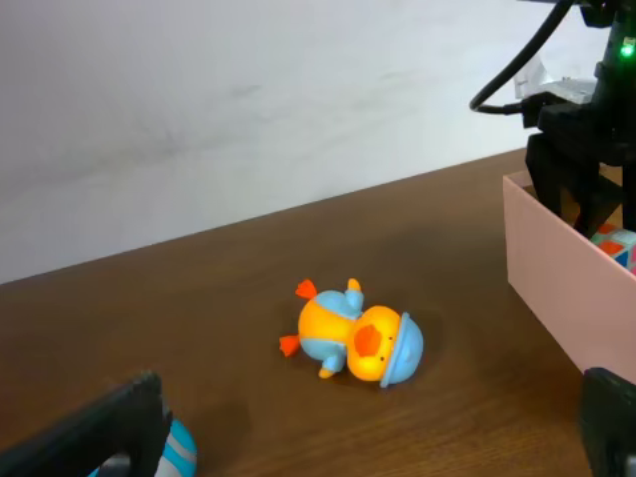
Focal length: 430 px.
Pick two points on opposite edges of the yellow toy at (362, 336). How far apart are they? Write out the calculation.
Physical size ≈ 9.6 cm
Endpoints: (299, 316), (421, 355)
Size in the image = sqrt((421 - 299)^2 + (355 - 316)^2) = 128 px
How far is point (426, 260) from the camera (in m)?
0.441
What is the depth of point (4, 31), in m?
0.467
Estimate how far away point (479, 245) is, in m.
0.446
